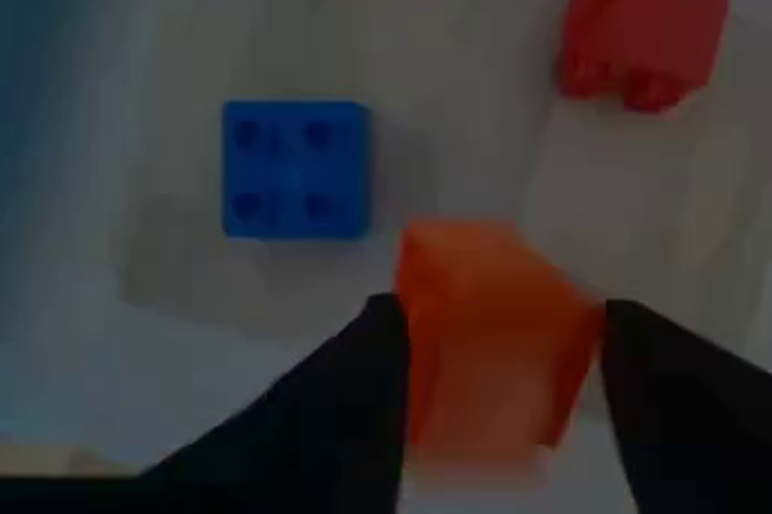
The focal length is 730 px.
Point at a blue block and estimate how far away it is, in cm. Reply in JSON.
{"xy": [297, 142], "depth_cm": 16.2}
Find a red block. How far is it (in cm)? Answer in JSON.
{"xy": [640, 21], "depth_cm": 14.4}
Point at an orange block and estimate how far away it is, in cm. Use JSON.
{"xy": [506, 326], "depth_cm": 10.3}
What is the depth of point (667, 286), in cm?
17.9
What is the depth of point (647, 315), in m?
0.097
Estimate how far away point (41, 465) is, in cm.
19.1
